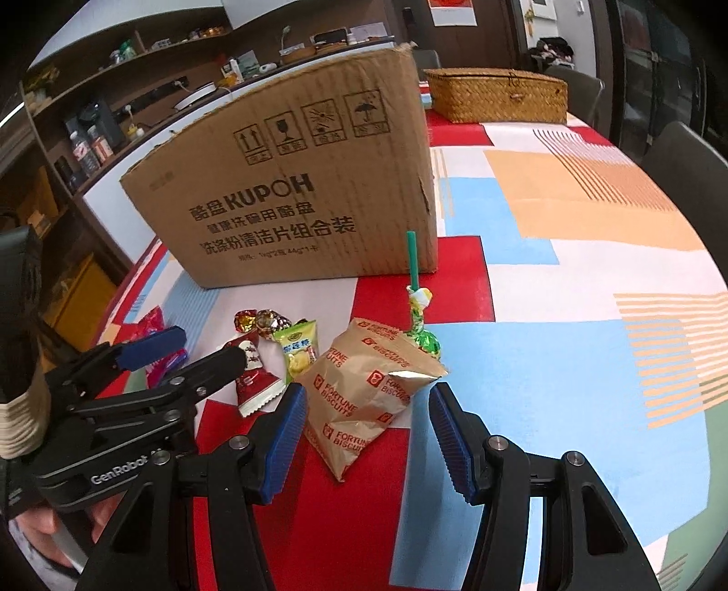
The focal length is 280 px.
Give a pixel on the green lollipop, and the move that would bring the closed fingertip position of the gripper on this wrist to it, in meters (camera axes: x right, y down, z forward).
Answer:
(421, 334), offset (0.027, -0.025, 0.015)

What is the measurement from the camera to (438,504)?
11.1 centimetres

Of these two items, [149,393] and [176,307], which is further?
[176,307]

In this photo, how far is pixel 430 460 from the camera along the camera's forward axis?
0.415 feet

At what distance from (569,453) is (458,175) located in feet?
0.95

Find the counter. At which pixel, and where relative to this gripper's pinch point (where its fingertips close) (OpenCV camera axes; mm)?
(569, 364), offset (118, -6, 4)

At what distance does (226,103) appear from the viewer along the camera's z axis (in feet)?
0.33

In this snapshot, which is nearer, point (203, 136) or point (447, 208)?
point (203, 136)

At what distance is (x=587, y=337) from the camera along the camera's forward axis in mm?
138

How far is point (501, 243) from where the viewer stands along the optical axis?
7.87 inches

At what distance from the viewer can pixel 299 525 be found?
11.8 cm

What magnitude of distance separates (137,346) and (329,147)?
171mm

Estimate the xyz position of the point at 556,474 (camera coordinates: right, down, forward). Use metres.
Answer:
(0.059, 0.051, 0.063)

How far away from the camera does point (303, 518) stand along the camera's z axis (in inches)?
4.73

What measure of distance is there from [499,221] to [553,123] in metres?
0.38

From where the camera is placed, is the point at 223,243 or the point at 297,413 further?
the point at 223,243

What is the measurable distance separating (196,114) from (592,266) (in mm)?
1557

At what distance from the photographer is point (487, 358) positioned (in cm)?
15.1

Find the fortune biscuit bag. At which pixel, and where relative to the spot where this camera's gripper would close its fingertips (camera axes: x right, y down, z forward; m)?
(364,396), offset (-0.003, 0.001, -0.006)

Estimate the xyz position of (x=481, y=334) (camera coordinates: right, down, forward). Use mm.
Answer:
(68, 13, 161)
